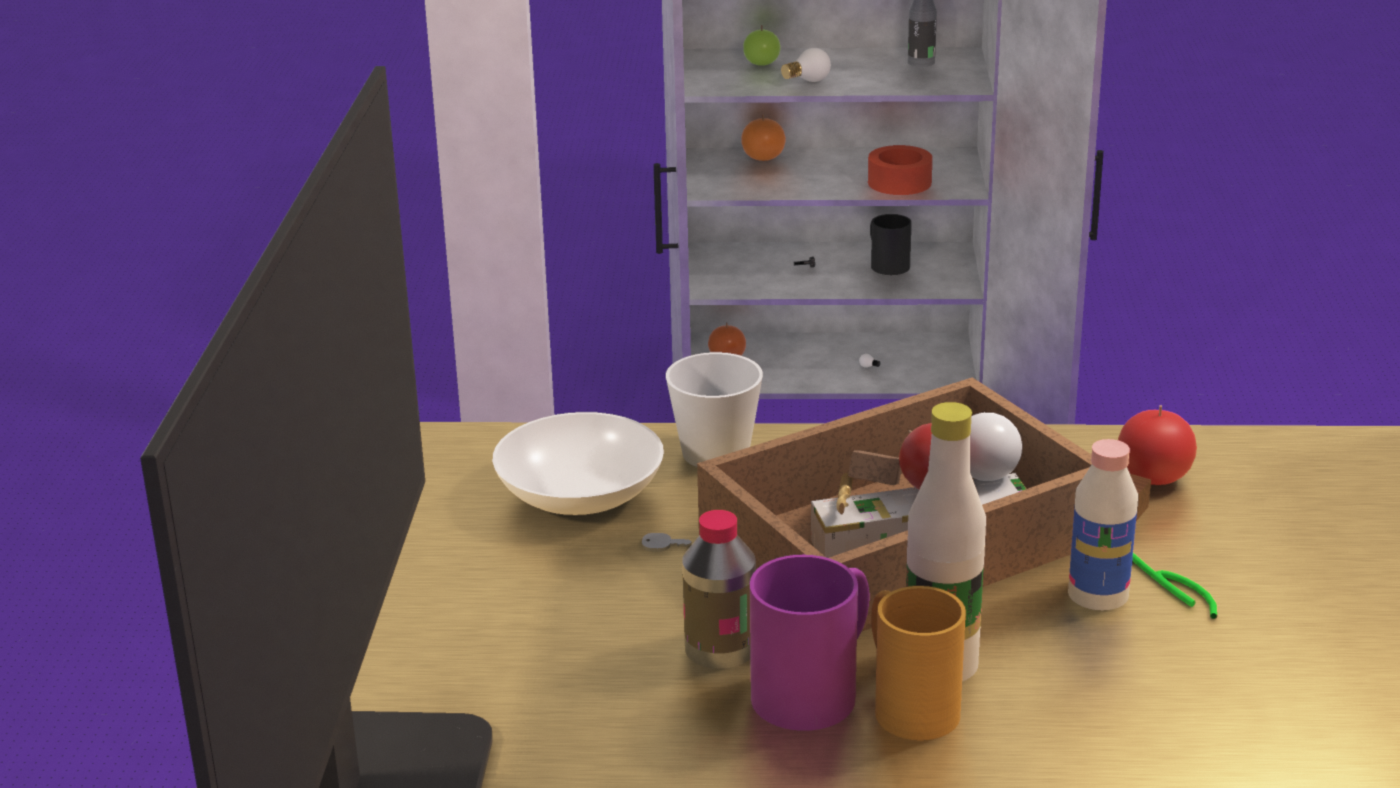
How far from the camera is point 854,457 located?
70.88 inches

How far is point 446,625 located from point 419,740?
16.8 centimetres

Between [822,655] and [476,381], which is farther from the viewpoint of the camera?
[476,381]

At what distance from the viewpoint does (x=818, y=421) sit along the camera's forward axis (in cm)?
359.6

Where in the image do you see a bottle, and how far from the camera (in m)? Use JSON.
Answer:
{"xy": [717, 593], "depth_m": 1.623}

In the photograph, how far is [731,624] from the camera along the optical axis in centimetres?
163.9

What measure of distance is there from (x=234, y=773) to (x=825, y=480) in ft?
2.66

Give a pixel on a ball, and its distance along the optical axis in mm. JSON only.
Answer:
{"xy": [993, 447], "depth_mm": 1787}

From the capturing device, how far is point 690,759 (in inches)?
61.26

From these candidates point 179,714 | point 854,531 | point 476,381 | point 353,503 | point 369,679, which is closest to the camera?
point 353,503

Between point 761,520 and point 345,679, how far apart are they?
0.42 m

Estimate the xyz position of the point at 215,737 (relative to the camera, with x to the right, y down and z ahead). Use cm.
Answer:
(-26.7, 18.9, 113.3)

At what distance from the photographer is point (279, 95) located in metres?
5.13

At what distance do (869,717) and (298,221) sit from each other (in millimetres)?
607

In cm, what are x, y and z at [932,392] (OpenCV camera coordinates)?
(21.6, -0.1, 190.6)

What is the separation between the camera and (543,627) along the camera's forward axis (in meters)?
1.71

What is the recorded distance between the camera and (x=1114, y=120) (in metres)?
4.86

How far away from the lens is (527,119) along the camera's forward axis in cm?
304.8

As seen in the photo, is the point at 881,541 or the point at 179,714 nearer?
the point at 881,541
